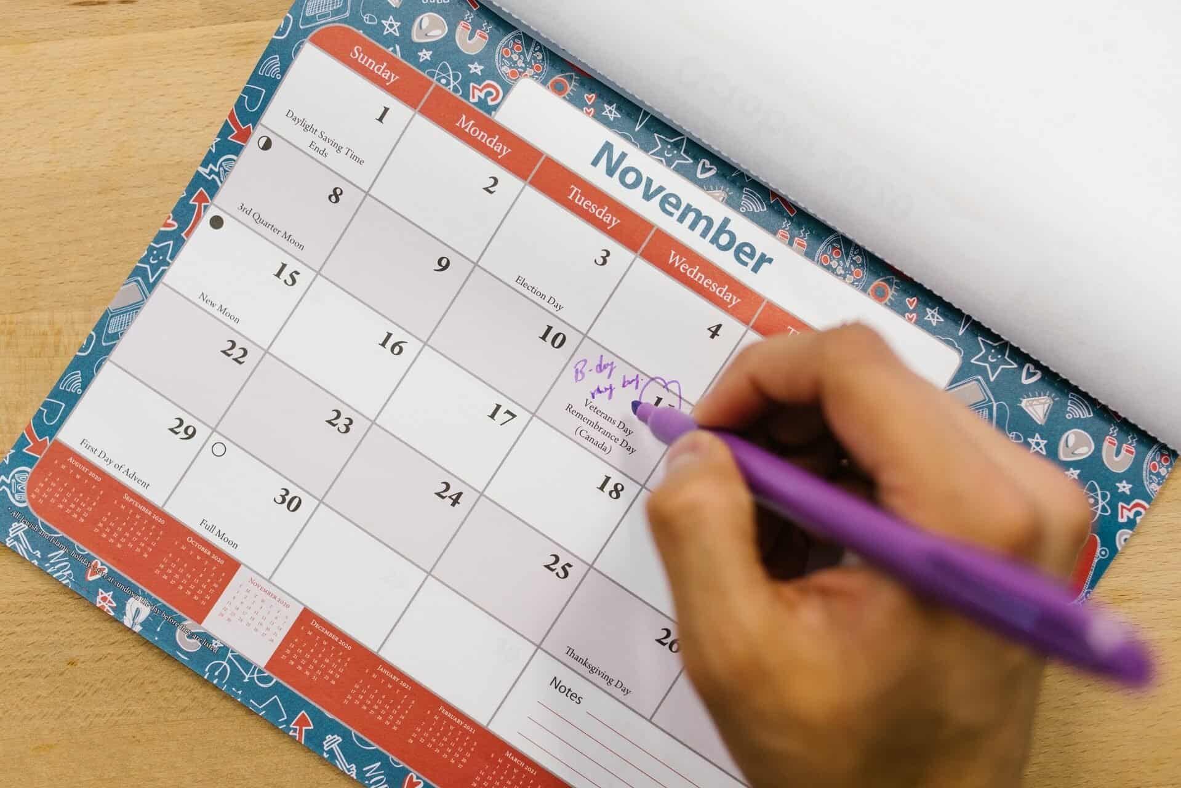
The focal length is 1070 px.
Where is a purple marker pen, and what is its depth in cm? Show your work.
Pixel: (933, 560)
Endpoints: (632, 408), (1149, 670)
Size in pixels = sqrt((1149 - 632)^2 + (670 - 408)^2) = 580 px
Real size: about 13.5 cm
Distance from the camera = focal length * real size / size in pixels = 1070 * 13.5 / 580 = 24.9 cm
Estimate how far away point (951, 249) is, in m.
0.368
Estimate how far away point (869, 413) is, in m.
0.274
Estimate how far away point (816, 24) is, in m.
0.359
